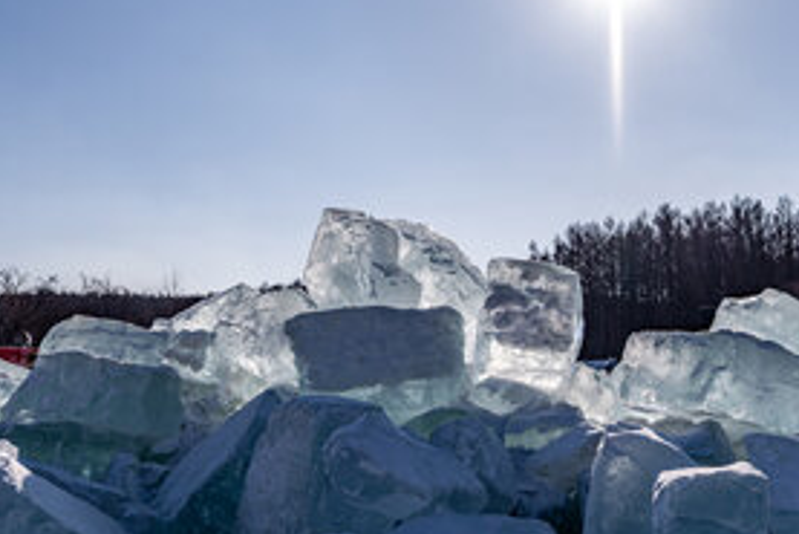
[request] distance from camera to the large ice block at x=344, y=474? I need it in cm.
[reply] 275.1 cm
